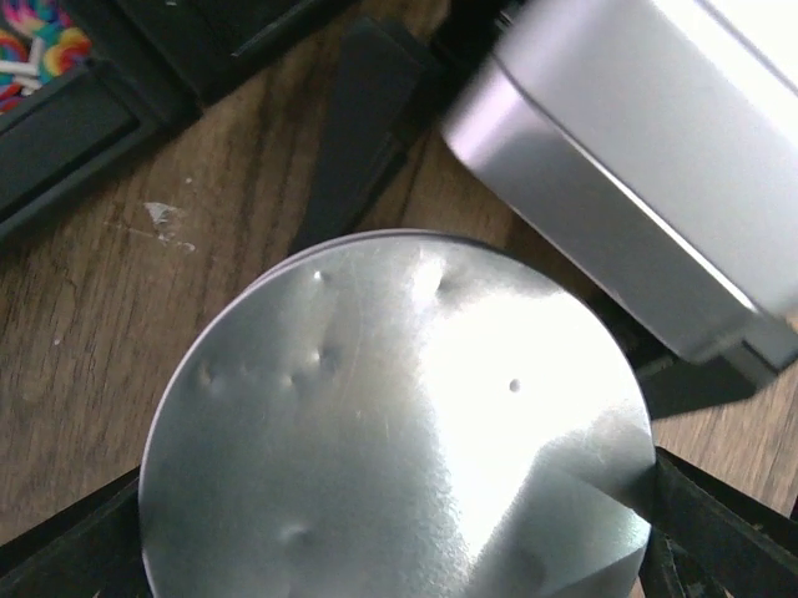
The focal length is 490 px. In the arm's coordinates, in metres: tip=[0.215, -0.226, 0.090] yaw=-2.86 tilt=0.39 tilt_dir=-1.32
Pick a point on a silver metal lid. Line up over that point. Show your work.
Silver metal lid: at (405, 417)
Where the gripper would land: (407, 481)
Gap right in the image ≈ -0.001 m
Gap up in the image ≈ 0.018 m
Image right, in the arm's axes = (cos(yaw), sin(yaw)) = (cos(-2.86), sin(-2.86)) = (-0.961, -0.278)
Image up, in the arm's axes = (-sin(yaw), cos(yaw)) = (0.278, -0.961)
Move = gap right × image right + gap up × image up = -0.001 × (-0.961, -0.278) + 0.018 × (0.278, -0.961) = (0.006, -0.017) m
New position = tip + move = (0.215, -0.226) + (0.006, -0.017) = (0.221, -0.243) m
Distance to move = √(0.006² + (-0.017)²) = 0.018 m
Already lined up (within 0.02 m)? 0.018 < 0.02, so yes
